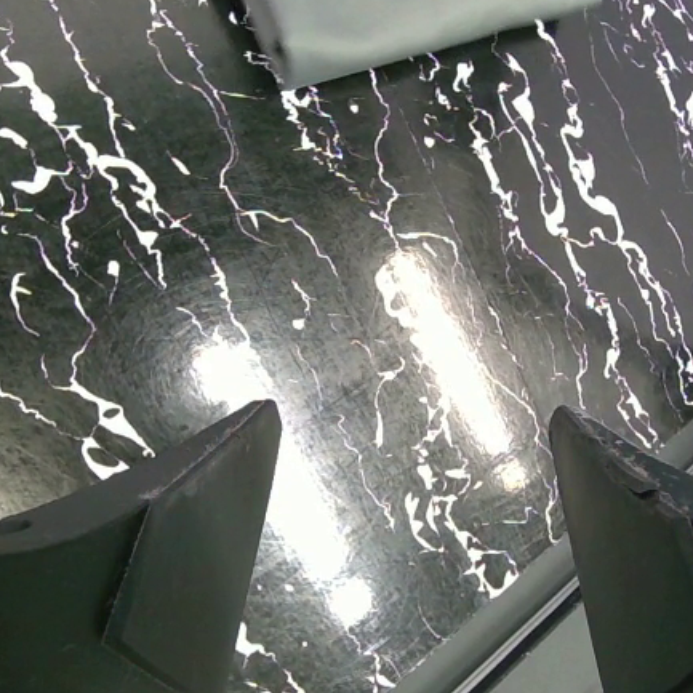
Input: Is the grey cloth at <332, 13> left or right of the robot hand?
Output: Left
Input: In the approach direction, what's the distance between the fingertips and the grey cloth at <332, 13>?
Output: Approximately 26.0 centimeters
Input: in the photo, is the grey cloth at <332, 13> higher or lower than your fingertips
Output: Higher
